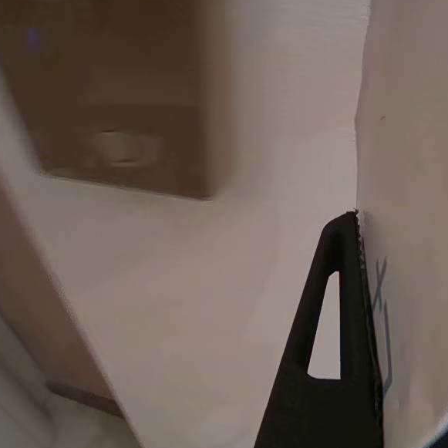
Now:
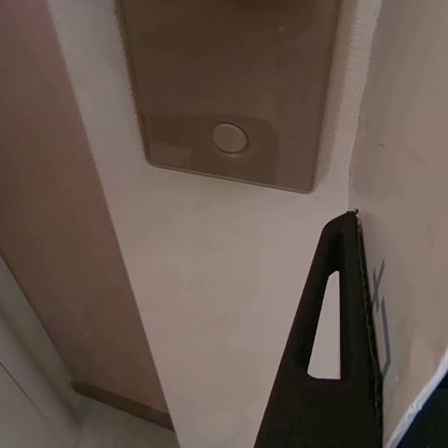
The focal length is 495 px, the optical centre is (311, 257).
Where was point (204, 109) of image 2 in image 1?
[87, 115]
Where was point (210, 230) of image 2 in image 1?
[125, 235]
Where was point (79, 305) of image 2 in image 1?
[44, 306]
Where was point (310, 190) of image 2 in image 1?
[208, 196]
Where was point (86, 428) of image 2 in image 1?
[62, 428]
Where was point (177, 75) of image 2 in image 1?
[53, 80]
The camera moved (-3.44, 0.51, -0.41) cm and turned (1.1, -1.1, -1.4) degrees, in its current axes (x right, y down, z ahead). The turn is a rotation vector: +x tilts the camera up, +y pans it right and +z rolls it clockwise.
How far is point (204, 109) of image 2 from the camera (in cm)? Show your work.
In image 1: (87, 115)
Lens distortion: small
Corrected for the turn = (87, 115) rotated by (-1.1, 1.1, 1.4) degrees = (103, 121)
Parallax in x = 103 - 204 = -101 px
Pixels from centre = 103 - 311 = -208 px
Depth = (focal length * move right - pixels from centre * move ahead) / parallax = (495 * (-3.44) - (-208) * (-0.41)) / (-101) = (-1702.8 - 85.28) / (-101) = -1788.08 / (-101) = 17.7 cm
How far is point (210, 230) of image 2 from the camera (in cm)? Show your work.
In image 1: (125, 235)
Lens distortion: small
Corrected for the turn = (125, 235) rotated by (-1.1, 1.1, 1.4) degrees = (136, 240)
Parallax in x = 136 - 210 = -74 px
Pixels from centre = 136 - 311 = -175 px
Depth = (focal length * move right - pixels from centre * move ahead) / parallax = (495 * (-3.44) - (-175) * (-0.41)) / (-74) = (-1702.8 - 71.75) / (-74) = -1774.55 / (-74) = 24.0 cm
